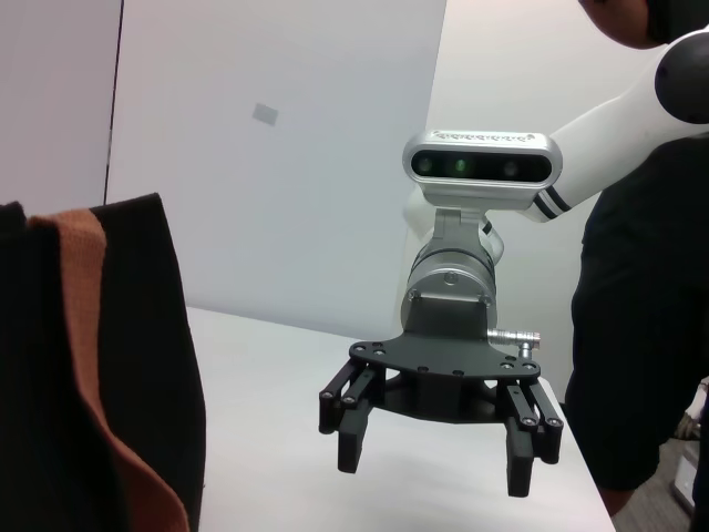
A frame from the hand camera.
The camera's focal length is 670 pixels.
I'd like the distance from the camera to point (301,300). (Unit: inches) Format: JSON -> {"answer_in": 34.4}
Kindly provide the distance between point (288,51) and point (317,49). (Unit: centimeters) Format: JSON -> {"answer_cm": 3.5}
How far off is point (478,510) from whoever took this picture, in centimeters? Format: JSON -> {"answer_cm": 46.8}
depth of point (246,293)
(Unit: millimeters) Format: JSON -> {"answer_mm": 882}
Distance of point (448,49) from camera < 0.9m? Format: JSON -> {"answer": false}
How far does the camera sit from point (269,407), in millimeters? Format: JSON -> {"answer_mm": 580}
